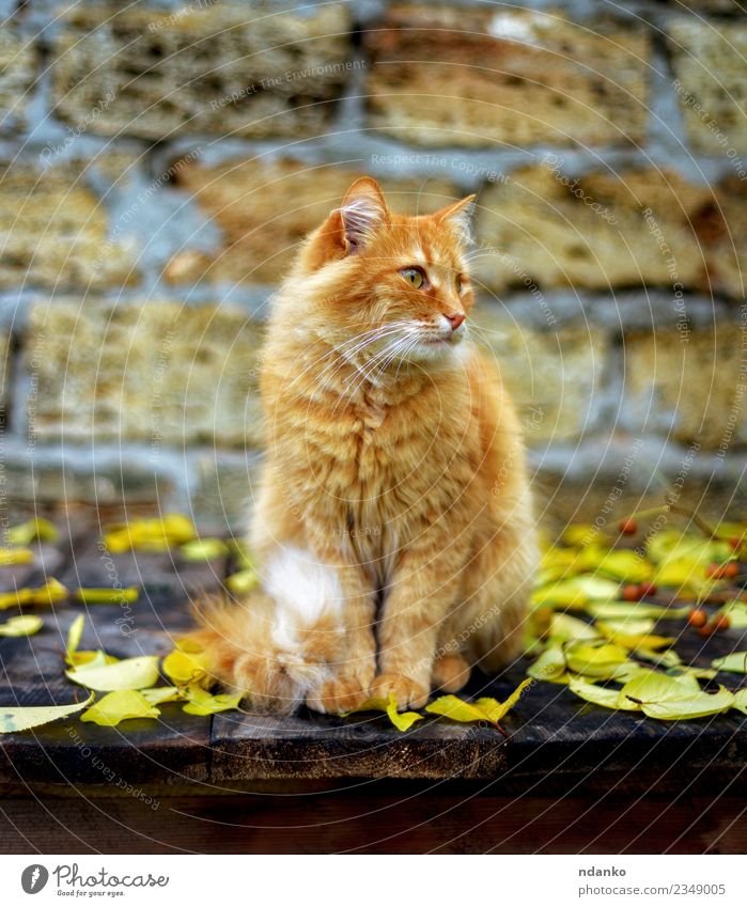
Width across the ginger cat at [378, 477], please. I need it in m. Round it. Just the number.
0.19
The yellow leaf at [634, 610] — how long is it, in m? Round it. Just the number.
0.09
Check which of the yellow leaf at [634, 610] and the ginger cat at [378, 477] is farther from the camera.
yellow leaf
